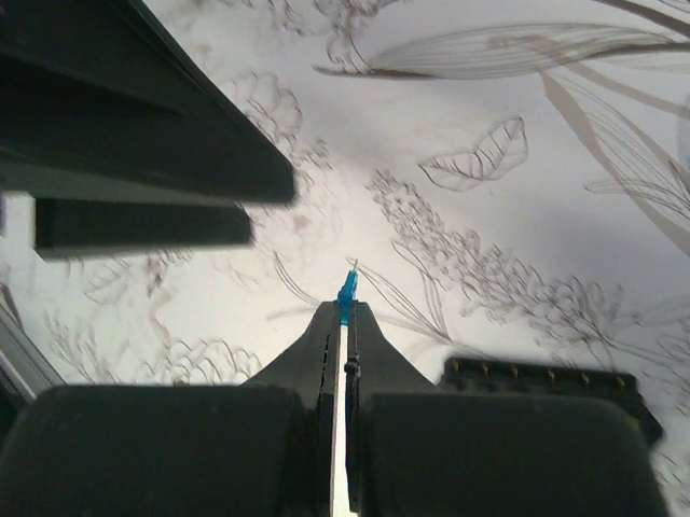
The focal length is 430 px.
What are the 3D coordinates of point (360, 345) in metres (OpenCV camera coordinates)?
(0.003, 0.020, 0.101)

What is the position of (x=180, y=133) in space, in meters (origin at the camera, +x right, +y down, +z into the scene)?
(-0.046, -0.035, 0.115)

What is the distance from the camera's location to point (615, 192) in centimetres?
22.7

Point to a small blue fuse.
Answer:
(345, 292)

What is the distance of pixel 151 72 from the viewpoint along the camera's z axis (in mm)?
114

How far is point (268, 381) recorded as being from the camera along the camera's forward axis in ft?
0.261

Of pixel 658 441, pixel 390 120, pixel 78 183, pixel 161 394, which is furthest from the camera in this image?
pixel 390 120

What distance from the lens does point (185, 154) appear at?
0.114m

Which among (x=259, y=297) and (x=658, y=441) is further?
(x=259, y=297)

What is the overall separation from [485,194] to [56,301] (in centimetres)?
38.5

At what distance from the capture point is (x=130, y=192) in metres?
0.107

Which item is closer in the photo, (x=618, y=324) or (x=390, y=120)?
(x=618, y=324)

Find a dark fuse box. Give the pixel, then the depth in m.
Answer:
(550, 381), 0.210 m

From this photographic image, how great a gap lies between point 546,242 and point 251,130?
18.1cm

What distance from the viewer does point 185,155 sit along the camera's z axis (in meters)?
0.114

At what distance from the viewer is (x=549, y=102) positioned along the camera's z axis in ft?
0.814

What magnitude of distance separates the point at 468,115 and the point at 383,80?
0.068 metres

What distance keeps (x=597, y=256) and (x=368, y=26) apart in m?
0.221

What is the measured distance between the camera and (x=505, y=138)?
0.255m
